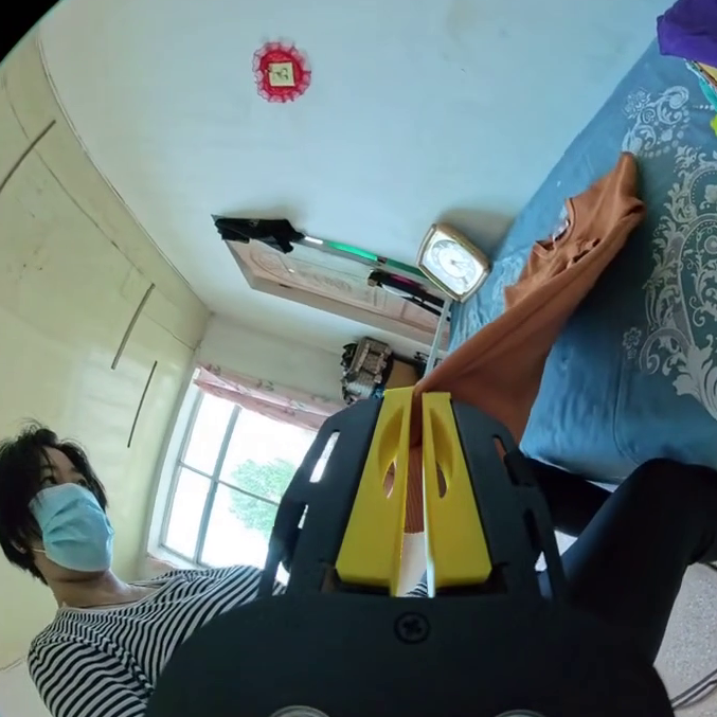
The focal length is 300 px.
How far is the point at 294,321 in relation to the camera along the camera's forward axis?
163.12 inches

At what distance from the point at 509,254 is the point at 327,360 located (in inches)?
139.62

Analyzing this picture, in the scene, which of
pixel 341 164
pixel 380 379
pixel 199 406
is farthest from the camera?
pixel 199 406

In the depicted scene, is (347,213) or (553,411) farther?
(347,213)

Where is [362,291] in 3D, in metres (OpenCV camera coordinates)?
(0.031, -0.667, 2.969)

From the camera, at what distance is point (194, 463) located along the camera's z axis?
4.55 metres

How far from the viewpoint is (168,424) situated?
448.3 centimetres

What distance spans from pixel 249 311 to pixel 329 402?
5.944 ft

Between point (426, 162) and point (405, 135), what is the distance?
7.34 inches

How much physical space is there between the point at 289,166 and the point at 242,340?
3.50 metres

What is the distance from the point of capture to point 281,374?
15.123 feet

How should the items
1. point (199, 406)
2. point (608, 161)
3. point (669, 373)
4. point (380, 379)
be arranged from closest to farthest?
point (669, 373)
point (608, 161)
point (380, 379)
point (199, 406)

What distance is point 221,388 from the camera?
456.7 centimetres

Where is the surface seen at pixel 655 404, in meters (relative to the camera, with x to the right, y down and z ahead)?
(0.483, 0.059, 0.324)

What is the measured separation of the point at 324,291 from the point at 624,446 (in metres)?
3.20

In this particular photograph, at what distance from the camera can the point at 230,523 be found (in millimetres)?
4213

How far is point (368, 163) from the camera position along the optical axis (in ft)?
4.92

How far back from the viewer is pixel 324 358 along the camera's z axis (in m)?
4.64

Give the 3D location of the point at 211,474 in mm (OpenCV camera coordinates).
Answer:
(-2536, 1835, 4487)

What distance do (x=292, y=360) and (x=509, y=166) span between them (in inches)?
157.69

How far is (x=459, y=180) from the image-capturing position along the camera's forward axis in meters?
1.38

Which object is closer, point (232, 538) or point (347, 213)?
point (347, 213)

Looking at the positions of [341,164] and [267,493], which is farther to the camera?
[267,493]
